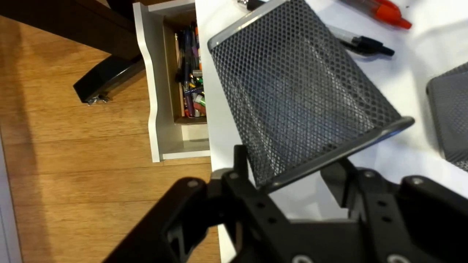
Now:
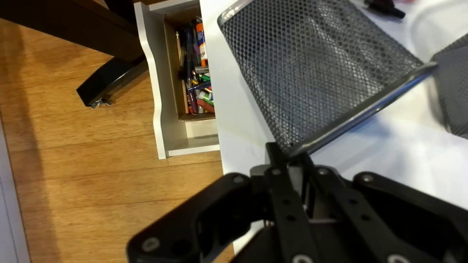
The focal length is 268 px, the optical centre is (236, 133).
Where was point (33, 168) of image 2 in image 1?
[27, 162]
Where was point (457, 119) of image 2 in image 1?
[452, 146]
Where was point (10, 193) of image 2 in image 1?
[2, 186]
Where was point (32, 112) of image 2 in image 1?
[28, 105]
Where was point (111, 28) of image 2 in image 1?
[109, 26]
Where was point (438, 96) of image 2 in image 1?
[433, 118]
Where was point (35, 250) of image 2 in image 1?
[26, 244]
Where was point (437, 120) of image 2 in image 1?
[431, 144]
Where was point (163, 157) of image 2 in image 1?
[157, 160]
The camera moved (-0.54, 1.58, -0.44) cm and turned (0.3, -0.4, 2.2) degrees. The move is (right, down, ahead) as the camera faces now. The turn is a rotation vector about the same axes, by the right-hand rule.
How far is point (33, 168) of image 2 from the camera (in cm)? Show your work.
In image 1: (27, 162)
Lens distortion: small
Without the rotation = (27, 162) rotated by (-0.3, 0.4, -2.2) degrees = (31, 171)
Shift in y = 171 - 168 = 3 px, too small to triangulate
Depth by eye ≈ 126.5 cm
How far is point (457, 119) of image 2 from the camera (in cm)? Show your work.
In image 1: (452, 146)
Lens distortion: small
Without the rotation = (452, 146) rotated by (-0.3, 0.4, -2.2) degrees = (456, 139)
Shift in y = 139 - 119 = 20 px
Pixels from centre = 139 - 133 = 6 px
Depth = (focal length * move down - pixels from centre * move ahead) / shift = (268 * 1.58 - 6 * (-0.44)) / 20 = (423.44 - (-2.64)) / 20 = 426.08 / 20 = 21.3 cm
